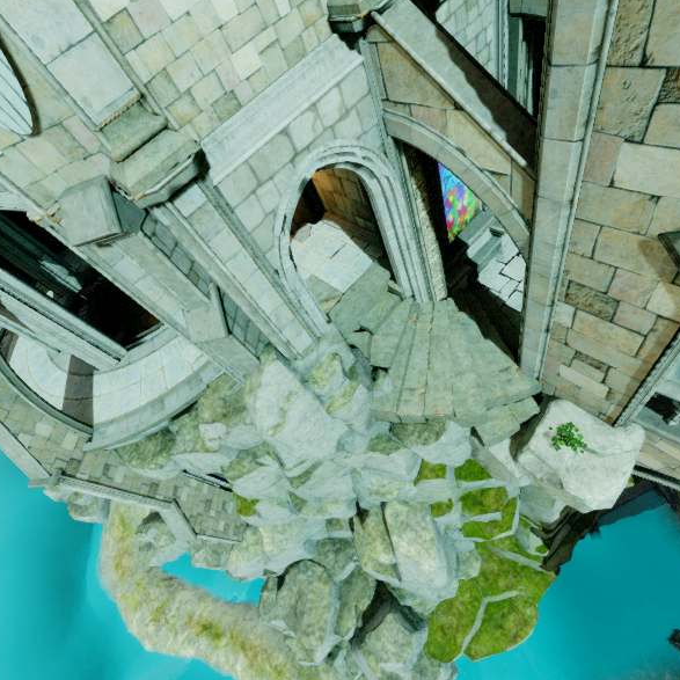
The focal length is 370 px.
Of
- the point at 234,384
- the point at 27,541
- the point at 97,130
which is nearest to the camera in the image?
the point at 97,130

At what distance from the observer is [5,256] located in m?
15.3

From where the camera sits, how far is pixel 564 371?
8.66 m

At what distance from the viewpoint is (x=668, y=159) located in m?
4.16

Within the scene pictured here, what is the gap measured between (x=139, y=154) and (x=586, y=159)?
18.5ft

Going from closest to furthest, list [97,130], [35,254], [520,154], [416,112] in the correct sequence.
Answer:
[97,130] → [520,154] → [416,112] → [35,254]

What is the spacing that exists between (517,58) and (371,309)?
6.82m

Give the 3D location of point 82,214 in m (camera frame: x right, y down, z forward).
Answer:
(-3.49, -1.69, 5.10)

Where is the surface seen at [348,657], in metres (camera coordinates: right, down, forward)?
(0.40, 15.59, 17.86)

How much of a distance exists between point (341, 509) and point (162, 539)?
15065 millimetres

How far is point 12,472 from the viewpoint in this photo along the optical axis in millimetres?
37606

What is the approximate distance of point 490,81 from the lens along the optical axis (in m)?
5.64

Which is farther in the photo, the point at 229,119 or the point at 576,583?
the point at 576,583

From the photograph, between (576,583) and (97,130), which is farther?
(576,583)

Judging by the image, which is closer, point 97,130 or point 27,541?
point 97,130

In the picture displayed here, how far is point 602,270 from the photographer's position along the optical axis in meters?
5.86

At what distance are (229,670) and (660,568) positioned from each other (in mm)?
22362

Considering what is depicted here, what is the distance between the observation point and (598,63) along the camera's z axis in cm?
394

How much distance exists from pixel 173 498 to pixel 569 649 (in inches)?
737

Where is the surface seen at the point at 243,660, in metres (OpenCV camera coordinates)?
(-5.19, 17.34, 19.69)

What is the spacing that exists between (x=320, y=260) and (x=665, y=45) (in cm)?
979

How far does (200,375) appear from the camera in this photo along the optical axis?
11.6m

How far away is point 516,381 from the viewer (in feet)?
32.0
